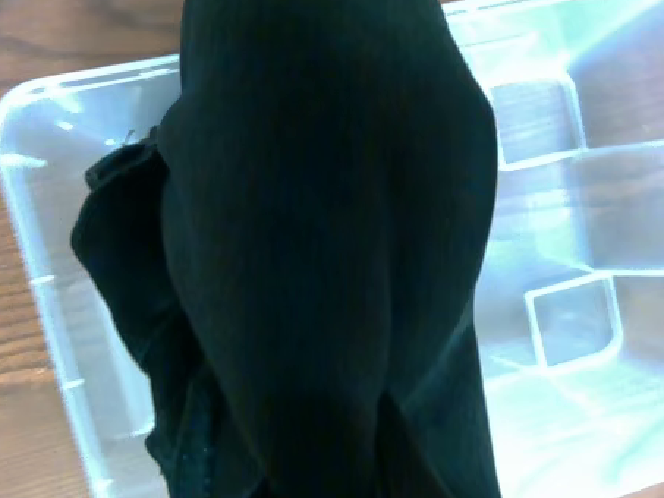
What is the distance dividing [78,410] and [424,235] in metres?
0.201

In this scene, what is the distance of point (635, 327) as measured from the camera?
0.398 m

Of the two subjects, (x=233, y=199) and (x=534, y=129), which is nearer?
(x=233, y=199)

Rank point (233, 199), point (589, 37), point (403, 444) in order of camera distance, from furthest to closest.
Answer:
point (589, 37) > point (233, 199) > point (403, 444)

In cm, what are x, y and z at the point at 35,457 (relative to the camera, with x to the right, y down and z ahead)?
(-21.8, 15.4, 35.1)

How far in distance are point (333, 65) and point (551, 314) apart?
352mm

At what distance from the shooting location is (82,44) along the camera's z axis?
344mm

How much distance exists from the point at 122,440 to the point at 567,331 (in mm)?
339

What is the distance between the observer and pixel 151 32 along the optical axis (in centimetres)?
34.9

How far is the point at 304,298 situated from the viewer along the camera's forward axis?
84 mm

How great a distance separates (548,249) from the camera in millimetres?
385

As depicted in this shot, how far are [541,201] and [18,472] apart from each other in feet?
1.477

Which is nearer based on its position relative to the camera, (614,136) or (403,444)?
(403,444)

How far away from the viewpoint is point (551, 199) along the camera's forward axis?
1.255 feet

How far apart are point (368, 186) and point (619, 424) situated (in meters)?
0.420

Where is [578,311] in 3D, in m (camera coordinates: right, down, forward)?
(0.205, 0.052, 0.391)

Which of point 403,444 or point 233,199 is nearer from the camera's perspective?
point 403,444

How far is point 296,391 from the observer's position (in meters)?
0.079

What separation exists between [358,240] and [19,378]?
360 millimetres

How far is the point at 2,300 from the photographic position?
34.4 centimetres

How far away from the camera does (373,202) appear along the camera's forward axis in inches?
3.75

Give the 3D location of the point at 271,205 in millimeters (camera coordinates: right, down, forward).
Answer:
(-11, -8, 90)

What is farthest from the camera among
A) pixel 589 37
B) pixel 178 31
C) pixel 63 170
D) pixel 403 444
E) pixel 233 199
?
pixel 178 31
